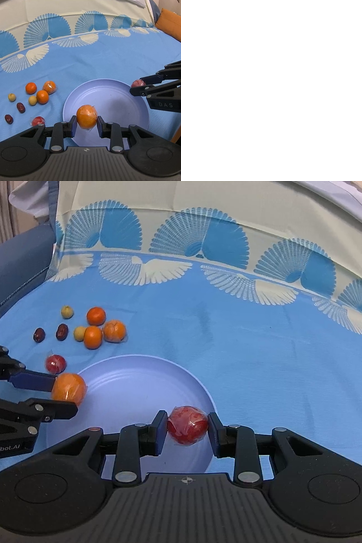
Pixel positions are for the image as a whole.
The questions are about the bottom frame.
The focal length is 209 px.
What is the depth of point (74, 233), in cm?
47.0
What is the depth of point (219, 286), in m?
0.476
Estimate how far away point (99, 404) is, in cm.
24.7
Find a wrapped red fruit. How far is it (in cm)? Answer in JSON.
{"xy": [187, 425], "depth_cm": 13.6}
